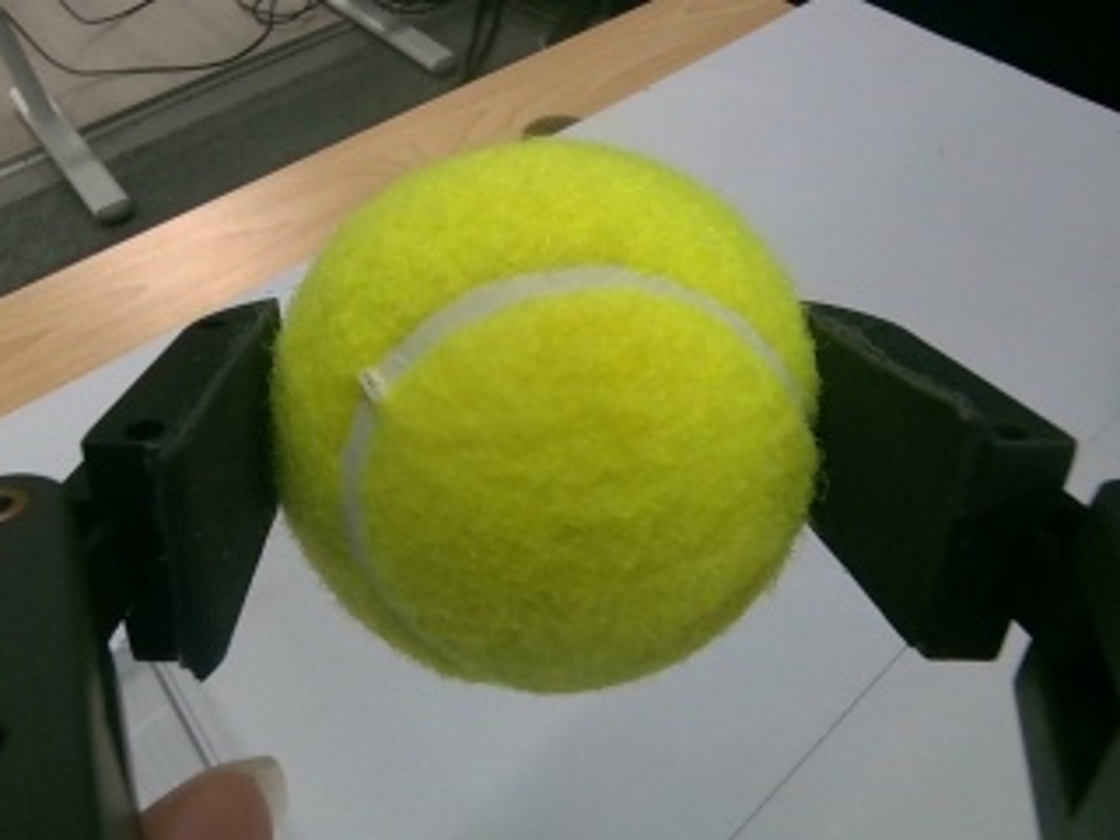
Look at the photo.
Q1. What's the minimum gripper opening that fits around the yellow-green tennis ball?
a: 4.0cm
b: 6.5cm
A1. b

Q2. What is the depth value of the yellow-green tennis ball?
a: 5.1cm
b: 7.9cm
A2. b

